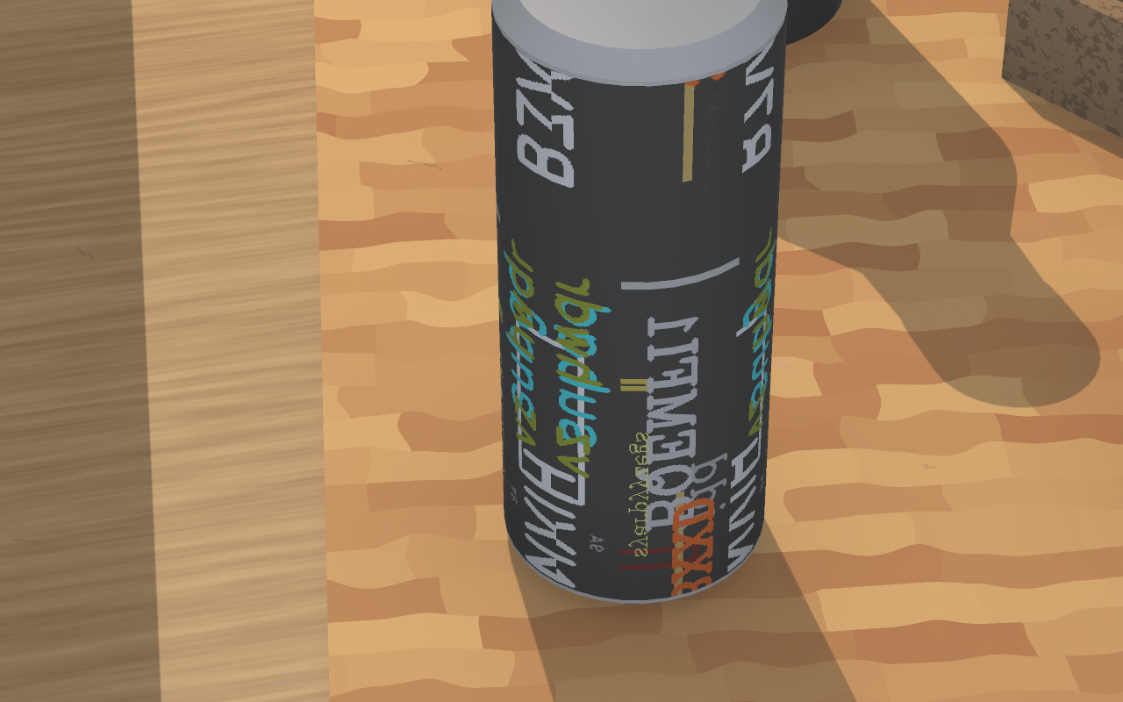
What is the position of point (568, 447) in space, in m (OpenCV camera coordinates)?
(0.001, 0.018, 0.614)

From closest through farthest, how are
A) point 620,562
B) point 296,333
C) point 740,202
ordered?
point 740,202 → point 620,562 → point 296,333

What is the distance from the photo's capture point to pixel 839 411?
2.249ft

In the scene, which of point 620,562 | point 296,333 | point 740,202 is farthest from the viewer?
point 296,333

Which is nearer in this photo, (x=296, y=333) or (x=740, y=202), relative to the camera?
(x=740, y=202)

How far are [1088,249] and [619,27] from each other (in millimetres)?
203

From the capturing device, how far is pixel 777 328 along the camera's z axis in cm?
70.7

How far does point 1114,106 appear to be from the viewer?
0.76 metres

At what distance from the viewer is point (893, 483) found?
668 millimetres

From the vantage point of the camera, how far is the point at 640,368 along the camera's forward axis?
1.956 feet

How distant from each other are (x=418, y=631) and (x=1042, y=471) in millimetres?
137

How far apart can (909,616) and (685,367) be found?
0.08 metres

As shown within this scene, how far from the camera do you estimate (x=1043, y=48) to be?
0.77 metres

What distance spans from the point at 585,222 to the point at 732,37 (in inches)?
1.73

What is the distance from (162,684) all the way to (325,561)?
46mm

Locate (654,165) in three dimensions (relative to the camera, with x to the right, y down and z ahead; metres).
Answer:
(0.016, -0.033, 0.566)

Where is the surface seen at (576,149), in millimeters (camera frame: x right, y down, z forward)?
(3, -36, 567)

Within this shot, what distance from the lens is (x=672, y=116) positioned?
1.837 ft

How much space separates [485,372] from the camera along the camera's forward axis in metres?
0.70

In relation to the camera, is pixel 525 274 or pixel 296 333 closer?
pixel 525 274

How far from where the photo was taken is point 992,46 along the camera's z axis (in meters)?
0.79

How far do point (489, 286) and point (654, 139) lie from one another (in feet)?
0.53
